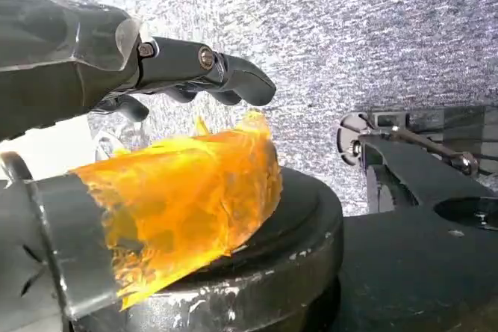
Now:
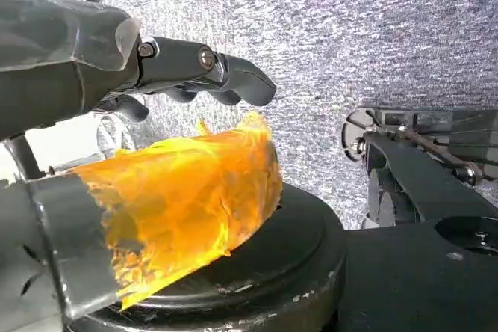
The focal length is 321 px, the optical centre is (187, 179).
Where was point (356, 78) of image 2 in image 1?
[346, 83]
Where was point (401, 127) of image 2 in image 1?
[394, 127]
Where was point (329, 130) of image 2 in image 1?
[324, 137]
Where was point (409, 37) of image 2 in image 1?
[394, 41]
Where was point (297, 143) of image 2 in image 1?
[294, 152]
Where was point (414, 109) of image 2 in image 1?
[405, 110]
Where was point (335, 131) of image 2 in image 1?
[330, 138]
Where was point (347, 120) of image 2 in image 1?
[341, 125]
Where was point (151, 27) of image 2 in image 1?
hidden
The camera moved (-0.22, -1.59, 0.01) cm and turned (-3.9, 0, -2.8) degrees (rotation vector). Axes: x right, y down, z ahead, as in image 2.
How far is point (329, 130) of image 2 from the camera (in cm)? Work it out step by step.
Match in image 1: (324, 137)
Lens distortion: small
With the camera's turn undone = (324, 137) rotated by (3.9, 0, 2.8) degrees = (328, 121)
Shift in y = 121 - 130 = -9 px, too small to triangulate
Depth: about 56.5 cm
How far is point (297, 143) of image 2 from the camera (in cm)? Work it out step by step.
Match in image 1: (294, 152)
Lens distortion: small
With the camera's turn undone = (294, 152) rotated by (3.9, 0, 2.8) degrees = (297, 135)
Shift in y = 135 - 143 = -8 px, too small to triangulate
Depth: about 62.0 cm
